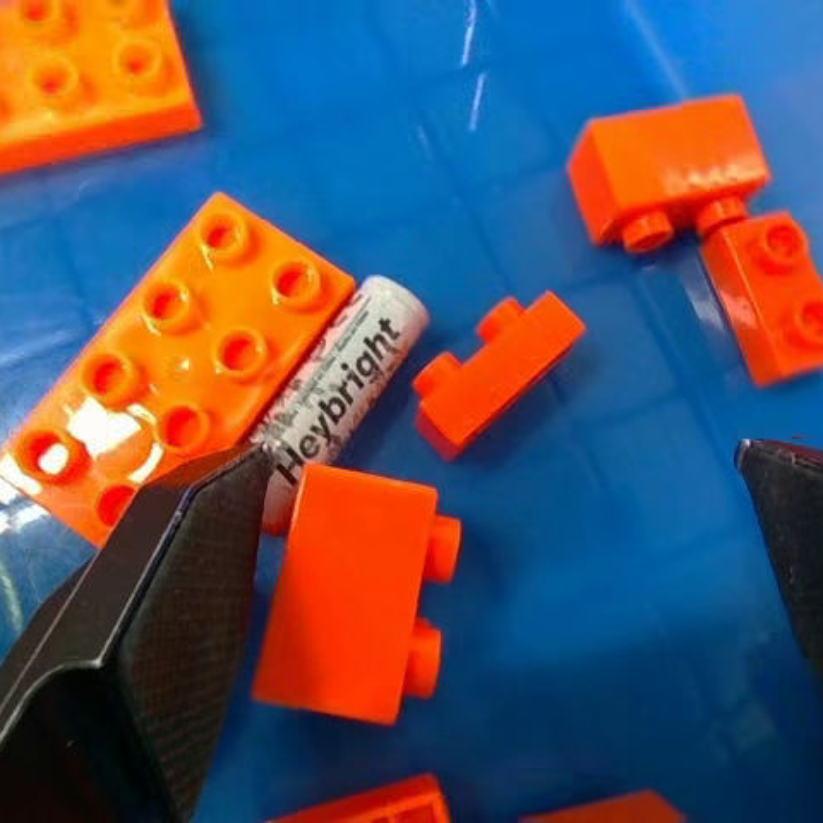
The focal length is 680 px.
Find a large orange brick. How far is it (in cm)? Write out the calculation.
Location: (177, 371)
Opposite edges: (60, 520), (291, 237)
Size in the image = sqrt((291 - 60)**2 + (520 - 237)**2) = 365 px
True size ~ 5.7 cm
Distance from the camera = focal length * true size / size in the image = 680 * 5.7 / 365 = 10.6 cm
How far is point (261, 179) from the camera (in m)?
0.128
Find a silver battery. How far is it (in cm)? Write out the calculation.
Location: (340, 381)
Opposite edges: (297, 374), (360, 421)
Size in the image = sqrt((360 - 297)**2 + (421 - 374)**2) = 79 px
True size ~ 1.3 cm
Distance from the camera = focal length * true size / size in the image = 680 * 1.3 / 79 = 11.2 cm
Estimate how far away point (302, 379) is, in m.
0.108
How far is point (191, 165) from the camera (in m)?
0.127
